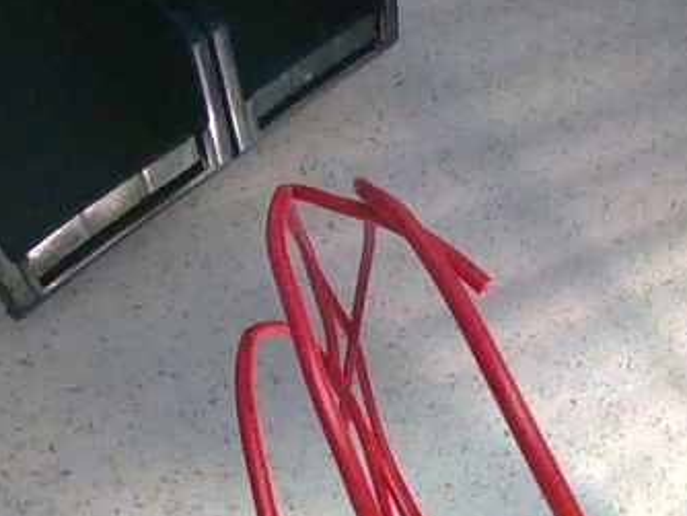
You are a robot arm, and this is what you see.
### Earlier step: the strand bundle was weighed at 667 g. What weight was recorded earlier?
The recorded weight was 667 g.

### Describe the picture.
Several red, cable-like strands rise over a pale speckled surface, with a black object with metallic edging at the upper left.

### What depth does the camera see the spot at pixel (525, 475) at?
41.9 centimetres

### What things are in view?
Red cable-like strands, a black object with metallic trim and a pale speckled surface are in view.

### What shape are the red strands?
They are long, thin and rounded, and some of them bend.

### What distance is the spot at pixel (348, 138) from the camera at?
43.6 centimetres

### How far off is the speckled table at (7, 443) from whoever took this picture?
32.2 centimetres

